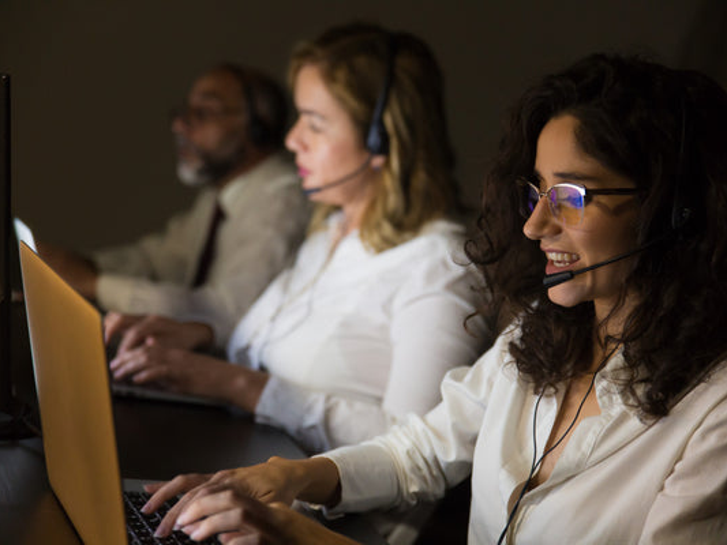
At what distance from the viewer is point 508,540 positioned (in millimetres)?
1063

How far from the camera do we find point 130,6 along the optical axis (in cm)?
329

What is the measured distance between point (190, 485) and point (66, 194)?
8.67 feet

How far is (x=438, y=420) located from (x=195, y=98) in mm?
1924

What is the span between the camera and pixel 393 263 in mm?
1658

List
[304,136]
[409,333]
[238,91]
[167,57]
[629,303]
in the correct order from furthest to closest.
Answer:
[167,57] → [238,91] → [304,136] → [409,333] → [629,303]

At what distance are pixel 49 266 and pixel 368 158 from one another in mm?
1046

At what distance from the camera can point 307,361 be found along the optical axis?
166 cm

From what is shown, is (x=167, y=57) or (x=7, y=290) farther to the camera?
(x=167, y=57)

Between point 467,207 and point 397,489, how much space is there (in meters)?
0.76

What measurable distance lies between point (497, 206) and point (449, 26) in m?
1.87

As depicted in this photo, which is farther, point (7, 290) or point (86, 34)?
point (86, 34)

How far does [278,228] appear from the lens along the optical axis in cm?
239

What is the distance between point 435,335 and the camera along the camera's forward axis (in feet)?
4.81

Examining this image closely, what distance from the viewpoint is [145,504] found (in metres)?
1.01

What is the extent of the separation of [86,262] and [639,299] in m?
1.91

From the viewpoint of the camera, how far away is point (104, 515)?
782 mm

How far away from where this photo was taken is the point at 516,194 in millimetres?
1211

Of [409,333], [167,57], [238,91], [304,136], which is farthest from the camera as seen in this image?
[167,57]

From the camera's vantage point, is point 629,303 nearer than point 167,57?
Yes

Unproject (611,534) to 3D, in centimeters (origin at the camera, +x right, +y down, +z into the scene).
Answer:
(28, 30, 96)

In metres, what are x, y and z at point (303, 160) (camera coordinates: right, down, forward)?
(-0.13, -0.25, 1.86)

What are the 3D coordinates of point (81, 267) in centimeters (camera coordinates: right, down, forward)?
(-83, -1, 250)
